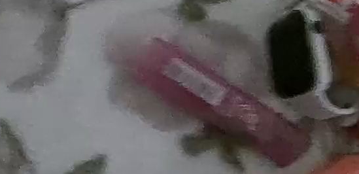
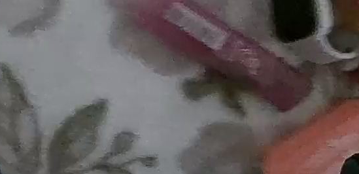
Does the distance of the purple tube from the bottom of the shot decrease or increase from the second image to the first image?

decrease

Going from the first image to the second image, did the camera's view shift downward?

yes

